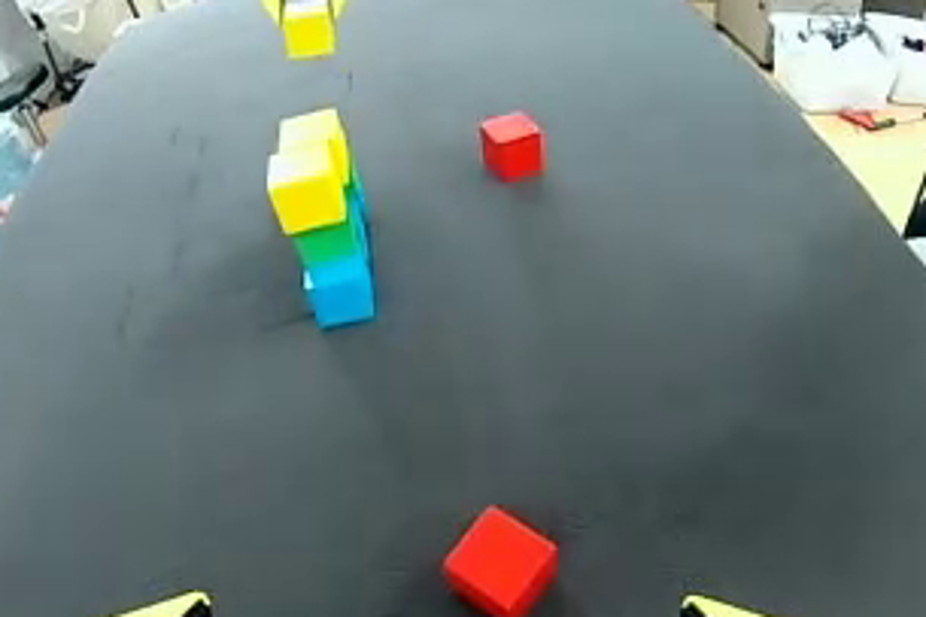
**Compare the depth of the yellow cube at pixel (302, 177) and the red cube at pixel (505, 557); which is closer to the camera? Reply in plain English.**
the red cube

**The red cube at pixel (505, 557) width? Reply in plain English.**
Somewhere near 3.4 cm.

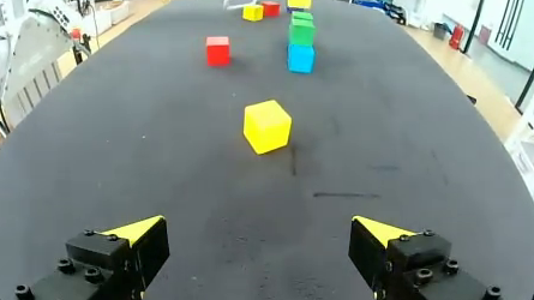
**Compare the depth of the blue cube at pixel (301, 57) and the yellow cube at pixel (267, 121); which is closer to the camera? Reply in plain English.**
the yellow cube

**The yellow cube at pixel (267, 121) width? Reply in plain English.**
Somewhere near 4.4 cm.

